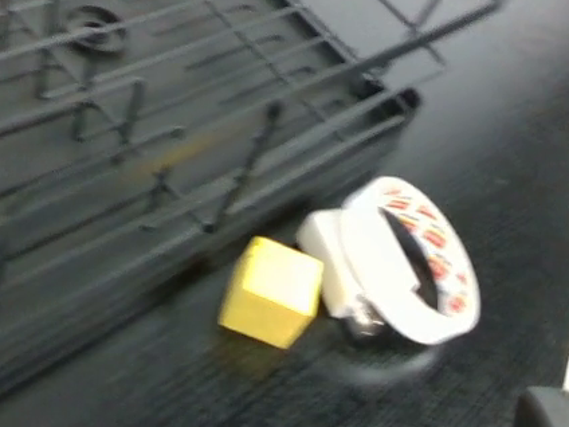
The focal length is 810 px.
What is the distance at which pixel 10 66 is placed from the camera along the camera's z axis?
0.45 meters

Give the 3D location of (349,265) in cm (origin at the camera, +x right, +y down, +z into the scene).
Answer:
(3.4, 2.7, 41.8)

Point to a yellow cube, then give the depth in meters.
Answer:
(271, 293), 0.372 meters

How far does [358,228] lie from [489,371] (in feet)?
0.35

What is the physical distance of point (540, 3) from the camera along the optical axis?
0.77m

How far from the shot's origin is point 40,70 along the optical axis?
44.9cm

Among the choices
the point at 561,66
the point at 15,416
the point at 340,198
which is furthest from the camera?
the point at 561,66

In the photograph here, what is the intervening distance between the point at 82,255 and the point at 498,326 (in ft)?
0.78

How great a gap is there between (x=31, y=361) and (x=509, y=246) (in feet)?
1.01

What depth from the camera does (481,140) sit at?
1.911 feet

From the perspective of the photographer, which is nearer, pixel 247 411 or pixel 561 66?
pixel 247 411

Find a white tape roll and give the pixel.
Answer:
(411, 258)

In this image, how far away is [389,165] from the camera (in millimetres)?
521

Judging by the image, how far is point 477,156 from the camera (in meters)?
0.57

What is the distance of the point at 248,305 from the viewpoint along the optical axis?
14.75 inches

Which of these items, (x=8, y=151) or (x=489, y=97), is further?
(x=489, y=97)

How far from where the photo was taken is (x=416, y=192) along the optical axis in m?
0.47

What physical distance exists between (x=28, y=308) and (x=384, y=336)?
18.2 cm

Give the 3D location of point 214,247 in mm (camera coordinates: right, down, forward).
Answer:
(-37, 18, 420)
